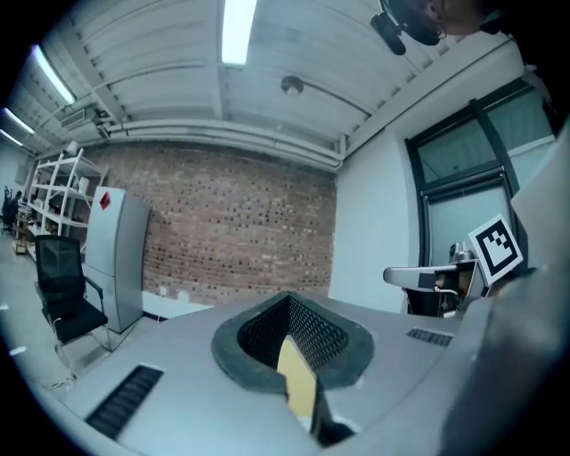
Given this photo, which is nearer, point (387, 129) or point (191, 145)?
point (387, 129)

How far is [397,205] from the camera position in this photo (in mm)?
1031

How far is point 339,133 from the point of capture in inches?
62.61

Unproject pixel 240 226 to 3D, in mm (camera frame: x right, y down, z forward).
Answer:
(-549, 2, 1571)

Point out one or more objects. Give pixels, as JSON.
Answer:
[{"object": "grey cabinet", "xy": [117, 259]}]

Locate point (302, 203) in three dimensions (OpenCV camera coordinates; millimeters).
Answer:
(220, -319, 1835)

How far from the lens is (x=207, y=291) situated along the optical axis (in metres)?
1.367

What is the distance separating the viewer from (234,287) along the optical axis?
1466 mm

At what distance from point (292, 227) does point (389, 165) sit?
1346mm

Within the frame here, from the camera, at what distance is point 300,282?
5.587ft

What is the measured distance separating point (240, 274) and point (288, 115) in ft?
6.788

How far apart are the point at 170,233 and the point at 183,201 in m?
0.417

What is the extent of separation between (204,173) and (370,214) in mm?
2061

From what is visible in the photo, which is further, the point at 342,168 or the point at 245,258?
the point at 342,168

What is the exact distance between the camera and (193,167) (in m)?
1.461

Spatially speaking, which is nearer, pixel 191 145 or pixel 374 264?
pixel 374 264

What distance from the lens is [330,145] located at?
6.089 ft

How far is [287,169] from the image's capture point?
5.996 ft
